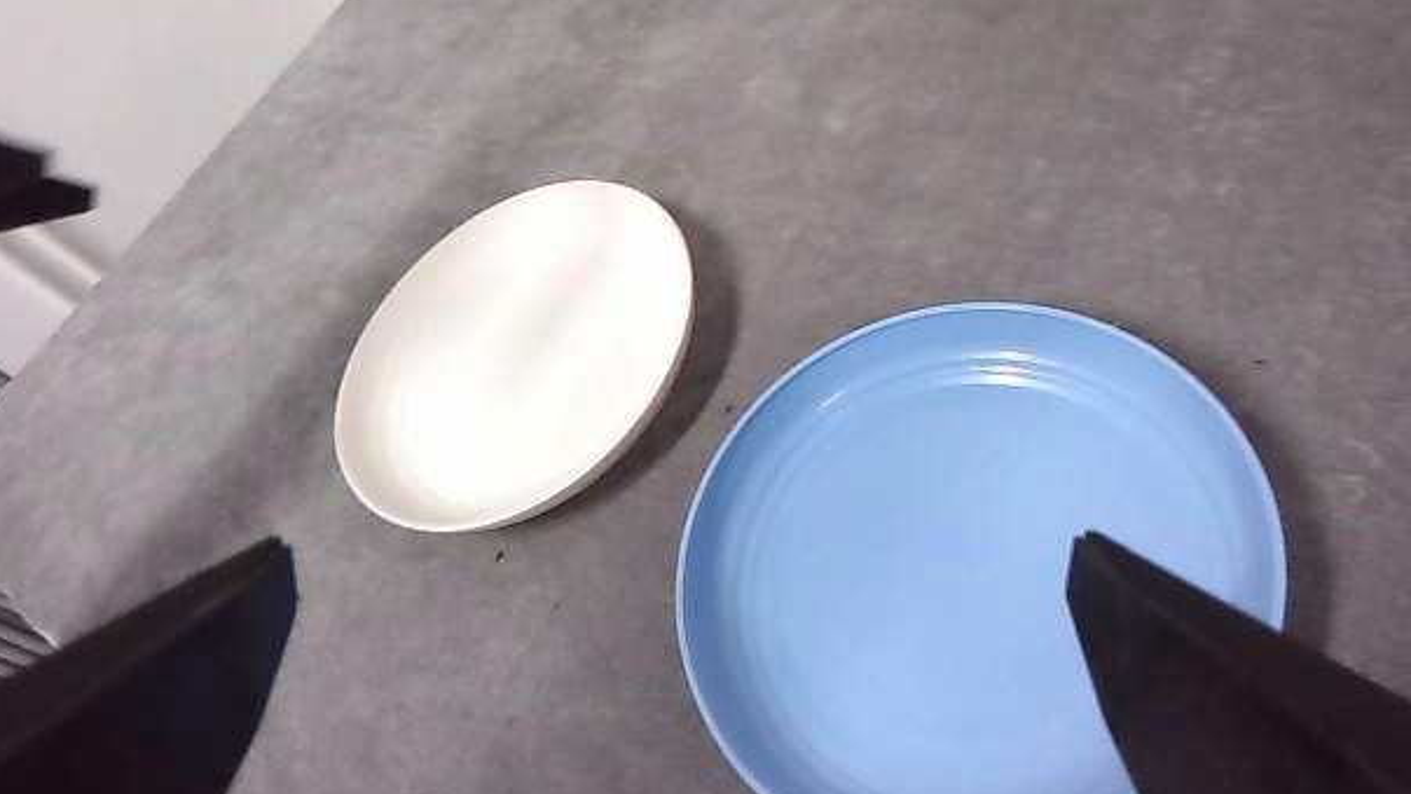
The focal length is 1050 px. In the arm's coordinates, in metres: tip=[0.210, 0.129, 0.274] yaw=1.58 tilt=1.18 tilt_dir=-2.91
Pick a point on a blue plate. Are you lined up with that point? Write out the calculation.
Blue plate: pixel (888, 675)
Where the gripper would land, going straight down: below the image
Offset right in the image ~ -0.045 m
Offset up in the image ~ 0.093 m
Image right, in the arm's axes = (cos(yaw), sin(yaw)) = (cos(1.58), sin(1.58)) = (-0.009, 1.000)
Image up, in the arm's axes = (-sin(yaw), cos(yaw)) = (-1.000, -0.009)
Move = offset right * image right + offset up * image up = -0.045 * (-0.009, 1.000) + 0.093 * (-1.000, -0.009) = (-0.093, -0.046) m
Goal = tip + move = (0.210, 0.129) + (-0.093, -0.046) = (0.117, 0.083) m
Length of the move = sqrt((-0.093)**2 + (-0.046)**2) = 0.104 m
Lined up (within 0.02 m)? 0.104 >= 0.02, so no
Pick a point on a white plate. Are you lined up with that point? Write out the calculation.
White plate: pixel (518, 354)
Where the gripper would land, going straight down: below the image
Offset right in the image ~ -0.207 m
Offset up in the image ~ 0.285 m
Image right, in the arm's axes = (cos(yaw), sin(yaw)) = (cos(1.58), sin(1.58)) = (-0.009, 1.000)
Image up, in the arm's axes = (-sin(yaw), cos(yaw)) = (-1.000, -0.009)
Move = offset right * image right + offset up * image up = -0.207 * (-0.009, 1.000) + 0.285 * (-1.000, -0.009) = (-0.283, -0.210) m
Goal = tip + move = (0.210, 0.129) + (-0.283, -0.210) = (-0.073, -0.081) m
Length of the move = sqrt((-0.283)**2 + (-0.210)**2) = 0.352 m
Lined up (within 0.02 m)? 0.352 >= 0.02, so no
